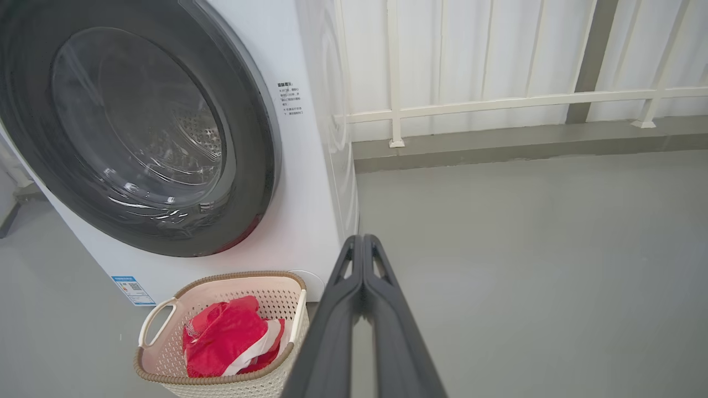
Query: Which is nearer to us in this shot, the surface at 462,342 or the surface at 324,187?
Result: the surface at 324,187
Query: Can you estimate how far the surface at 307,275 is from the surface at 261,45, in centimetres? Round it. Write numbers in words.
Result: forty-four centimetres
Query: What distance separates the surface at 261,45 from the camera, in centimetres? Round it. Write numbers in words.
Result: thirty-seven centimetres
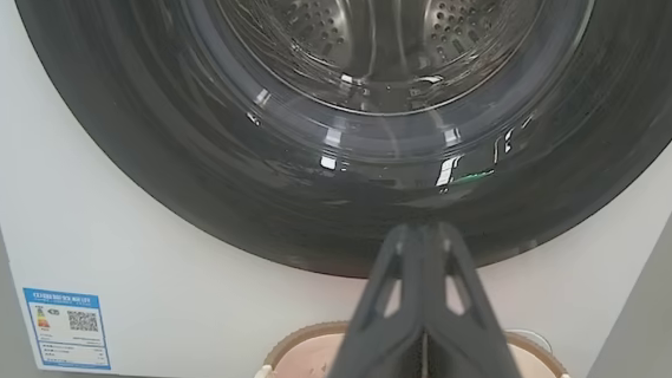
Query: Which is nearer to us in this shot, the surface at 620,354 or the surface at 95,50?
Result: the surface at 95,50
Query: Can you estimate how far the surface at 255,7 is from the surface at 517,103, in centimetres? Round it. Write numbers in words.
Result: twenty-three centimetres
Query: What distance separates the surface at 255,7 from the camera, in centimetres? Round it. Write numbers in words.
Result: forty-seven centimetres
